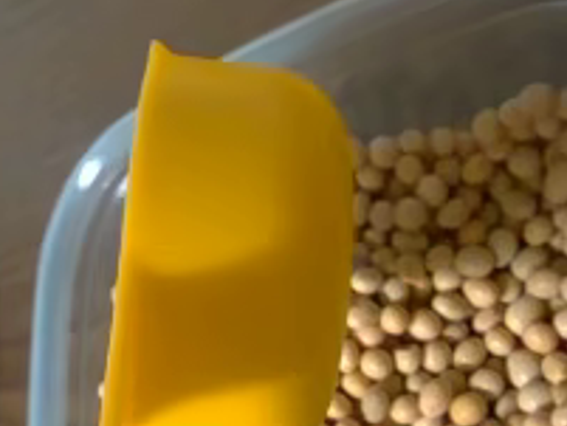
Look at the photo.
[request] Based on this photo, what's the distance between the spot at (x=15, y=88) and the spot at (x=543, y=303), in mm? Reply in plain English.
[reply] My estimate is 289 millimeters.
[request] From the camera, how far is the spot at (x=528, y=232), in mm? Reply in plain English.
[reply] Somewhere near 185 millimeters.
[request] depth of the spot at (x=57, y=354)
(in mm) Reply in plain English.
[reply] 217 millimeters or so.
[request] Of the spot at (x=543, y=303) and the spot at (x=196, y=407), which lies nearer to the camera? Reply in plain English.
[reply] It looks like the spot at (x=196, y=407) is nearer.
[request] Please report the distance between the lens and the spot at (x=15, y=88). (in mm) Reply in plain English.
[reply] It's about 404 millimeters away.
